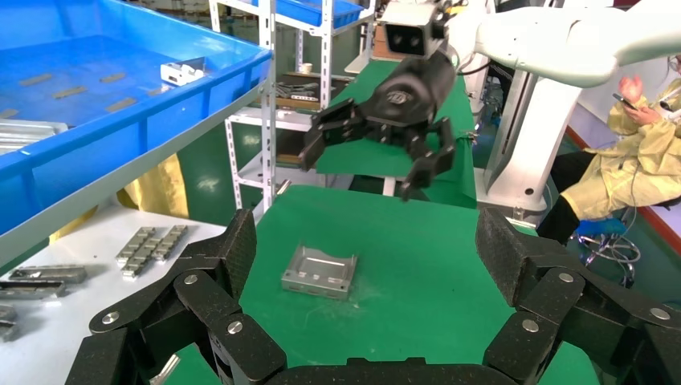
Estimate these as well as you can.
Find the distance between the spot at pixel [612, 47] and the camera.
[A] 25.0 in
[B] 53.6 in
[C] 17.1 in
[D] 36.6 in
C
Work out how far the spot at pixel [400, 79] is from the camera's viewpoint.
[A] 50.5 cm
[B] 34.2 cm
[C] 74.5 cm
B
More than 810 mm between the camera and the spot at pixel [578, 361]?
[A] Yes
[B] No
B
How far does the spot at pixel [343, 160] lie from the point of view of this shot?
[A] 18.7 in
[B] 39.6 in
B
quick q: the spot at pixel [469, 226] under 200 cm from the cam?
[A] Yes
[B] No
A
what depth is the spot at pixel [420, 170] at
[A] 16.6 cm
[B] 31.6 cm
B
